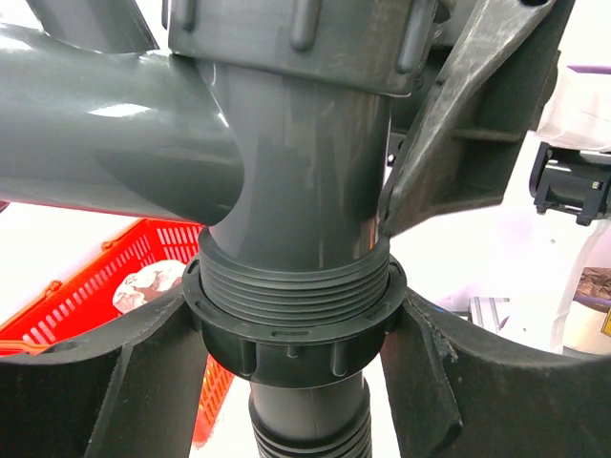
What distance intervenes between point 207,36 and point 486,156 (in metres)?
0.100

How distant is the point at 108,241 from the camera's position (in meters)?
0.803

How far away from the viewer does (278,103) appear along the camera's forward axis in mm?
81

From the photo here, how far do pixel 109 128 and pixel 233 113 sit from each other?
1.13 inches

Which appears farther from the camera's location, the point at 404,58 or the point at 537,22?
the point at 537,22

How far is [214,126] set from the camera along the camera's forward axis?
0.289 feet

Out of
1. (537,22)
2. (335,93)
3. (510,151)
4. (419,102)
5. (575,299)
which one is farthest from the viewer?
(575,299)

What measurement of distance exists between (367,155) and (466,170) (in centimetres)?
5.6

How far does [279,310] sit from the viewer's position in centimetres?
9.6

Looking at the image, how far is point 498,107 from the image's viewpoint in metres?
0.123

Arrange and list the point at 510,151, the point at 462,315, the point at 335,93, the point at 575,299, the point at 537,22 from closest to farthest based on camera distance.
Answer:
the point at 335,93 → the point at 537,22 → the point at 510,151 → the point at 575,299 → the point at 462,315

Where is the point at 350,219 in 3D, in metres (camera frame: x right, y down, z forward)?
(0.014, -0.003, 0.097)

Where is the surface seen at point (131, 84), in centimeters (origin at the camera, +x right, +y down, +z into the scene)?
(-3.9, -3.5, 8.7)

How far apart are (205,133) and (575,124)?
1.237 feet

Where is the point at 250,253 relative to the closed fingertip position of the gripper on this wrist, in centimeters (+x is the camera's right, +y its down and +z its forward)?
(-1.1, -1.3, -5.1)

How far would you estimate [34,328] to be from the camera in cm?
61.2

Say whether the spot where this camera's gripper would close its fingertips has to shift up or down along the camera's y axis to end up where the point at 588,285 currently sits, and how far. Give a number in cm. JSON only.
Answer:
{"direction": "down", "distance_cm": 7.1}

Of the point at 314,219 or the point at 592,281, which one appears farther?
the point at 592,281

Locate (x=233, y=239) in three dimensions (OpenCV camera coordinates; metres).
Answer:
(-0.017, 0.002, 0.098)

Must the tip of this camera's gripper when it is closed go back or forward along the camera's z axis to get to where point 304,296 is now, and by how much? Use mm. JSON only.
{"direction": "back", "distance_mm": 54}

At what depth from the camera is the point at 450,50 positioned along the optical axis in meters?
0.146

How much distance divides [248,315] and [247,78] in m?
0.058

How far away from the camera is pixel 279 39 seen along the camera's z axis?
7.4cm

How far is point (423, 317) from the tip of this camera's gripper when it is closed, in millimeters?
57

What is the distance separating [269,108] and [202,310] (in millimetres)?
57

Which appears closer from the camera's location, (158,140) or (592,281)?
(158,140)

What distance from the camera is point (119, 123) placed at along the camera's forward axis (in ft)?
0.280
